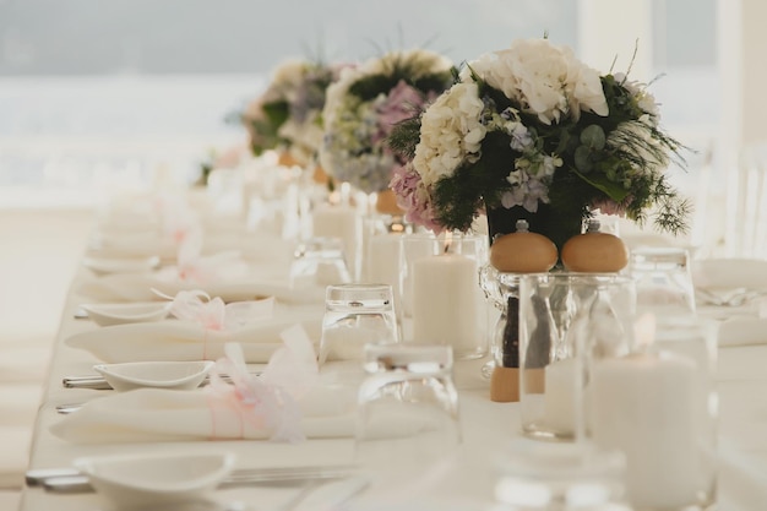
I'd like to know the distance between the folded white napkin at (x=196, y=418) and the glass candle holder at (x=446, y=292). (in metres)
0.46 m
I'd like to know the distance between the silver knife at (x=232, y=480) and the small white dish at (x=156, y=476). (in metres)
0.07 m
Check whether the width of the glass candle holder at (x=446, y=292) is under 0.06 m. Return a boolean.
false
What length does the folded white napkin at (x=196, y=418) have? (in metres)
0.23 m
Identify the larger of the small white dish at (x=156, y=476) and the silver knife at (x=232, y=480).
the silver knife
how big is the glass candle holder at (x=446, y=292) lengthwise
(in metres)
0.12 m
